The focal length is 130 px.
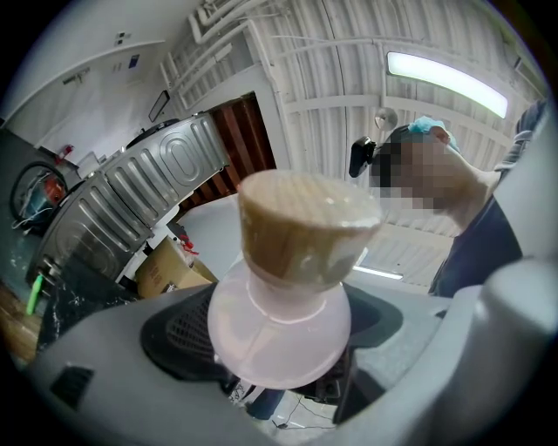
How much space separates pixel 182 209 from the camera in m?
2.150

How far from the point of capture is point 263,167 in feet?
5.985

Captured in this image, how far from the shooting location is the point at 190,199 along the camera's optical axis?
203.6 cm

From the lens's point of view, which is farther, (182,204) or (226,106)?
(182,204)

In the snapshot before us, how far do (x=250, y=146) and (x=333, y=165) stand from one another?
1133mm

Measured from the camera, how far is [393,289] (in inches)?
91.67

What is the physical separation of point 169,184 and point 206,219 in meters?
1.350

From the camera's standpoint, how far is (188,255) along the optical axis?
0.887 metres

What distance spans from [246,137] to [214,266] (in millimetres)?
1654

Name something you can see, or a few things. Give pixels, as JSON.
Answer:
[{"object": "bottle", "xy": [280, 335]}]

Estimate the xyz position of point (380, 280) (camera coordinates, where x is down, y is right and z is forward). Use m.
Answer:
(1.342, 2.311, 2.389)

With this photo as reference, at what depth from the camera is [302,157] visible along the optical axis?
5.401 ft

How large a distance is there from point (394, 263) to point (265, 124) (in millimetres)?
3431

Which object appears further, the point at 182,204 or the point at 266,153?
the point at 182,204

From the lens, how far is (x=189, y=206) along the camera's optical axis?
7.152ft

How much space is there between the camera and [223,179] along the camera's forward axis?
76.09 inches

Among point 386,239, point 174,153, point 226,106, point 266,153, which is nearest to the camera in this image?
point 174,153

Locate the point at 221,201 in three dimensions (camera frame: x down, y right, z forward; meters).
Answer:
(-0.330, -0.961, 2.122)
